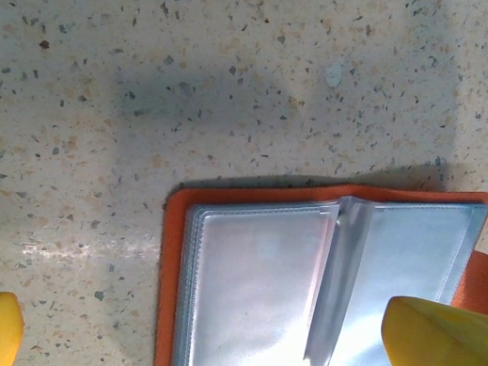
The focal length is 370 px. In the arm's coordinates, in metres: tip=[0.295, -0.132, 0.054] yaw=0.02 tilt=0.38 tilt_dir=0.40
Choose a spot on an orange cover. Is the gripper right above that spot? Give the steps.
Orange cover: pixel (476, 291)
Spot straight below the gripper: (159, 238)
Gap right in the image ≈ 0.150 m
Gap up in the image ≈ -0.045 m
Image right, in the arm's axes = (cos(yaw), sin(yaw)) = (cos(0.02), sin(0.02)) = (1.000, 0.020)
Image up, in the arm's axes = (-sin(yaw), cos(yaw)) = (-0.020, 1.000)
Move = gap right × image right + gap up × image up = 0.150 × (1.000, 0.020) + (-0.045) × (-0.020, 1.000) = (0.151, -0.042) m
Target = tip + move = (0.295, -0.132) + (0.151, -0.042) = (0.446, -0.174) m
Distance to move = √(0.151² + (-0.042)²) = 0.157 m
Lined up (within 0.02 m)? 0.157 ≥ 0.02, so no
